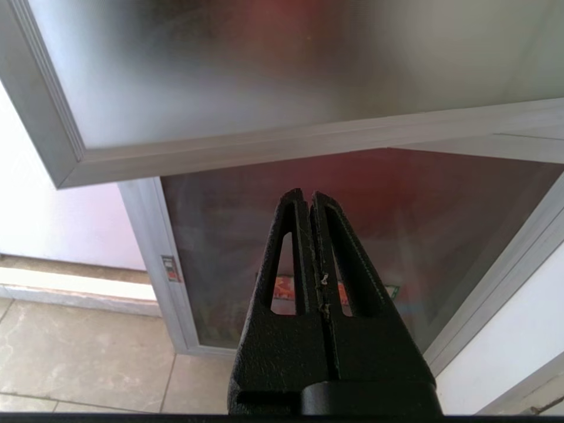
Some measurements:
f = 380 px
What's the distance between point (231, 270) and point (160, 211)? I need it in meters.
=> 0.185 meters
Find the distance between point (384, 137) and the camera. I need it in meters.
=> 0.456 meters
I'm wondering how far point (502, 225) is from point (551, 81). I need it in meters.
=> 0.230 meters
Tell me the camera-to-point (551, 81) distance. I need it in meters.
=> 0.399 meters
